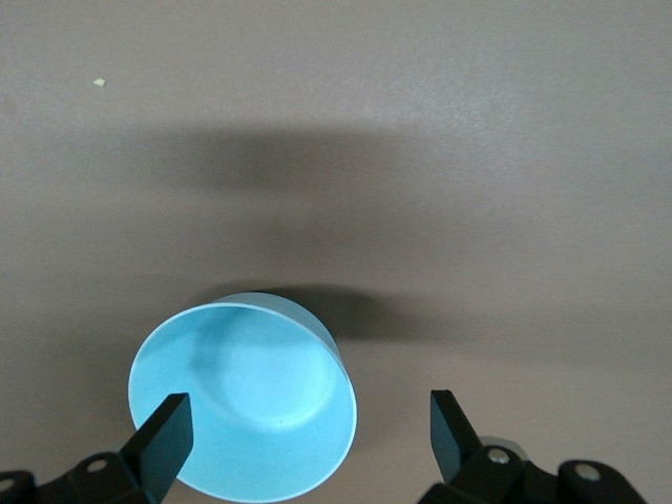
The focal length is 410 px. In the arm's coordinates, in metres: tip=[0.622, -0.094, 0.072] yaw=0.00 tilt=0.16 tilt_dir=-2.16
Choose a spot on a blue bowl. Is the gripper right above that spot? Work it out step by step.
Blue bowl: pixel (257, 364)
Spot straight below the gripper: (328, 334)
Gap right in the picture ~ -0.047 m
Gap up in the picture ~ -0.032 m
Picture right, in the arm's axes = (cos(yaw), sin(yaw)) = (cos(0.00), sin(0.00)) = (1.000, 0.000)
Picture up, in the arm's axes = (-sin(yaw), cos(yaw)) = (0.000, 1.000)
Move = gap right * picture right + gap up * picture up = -0.047 * (1.000, 0.000) + (-0.032) * (0.000, 1.000) = (-0.047, -0.032) m
Goal = tip + move = (0.622, -0.094) + (-0.047, -0.032) = (0.575, -0.126) m
Length of the move = sqrt((-0.047)**2 + (-0.032)**2) = 0.057 m
Lined up (within 0.02 m)? 0.057 >= 0.02, so no
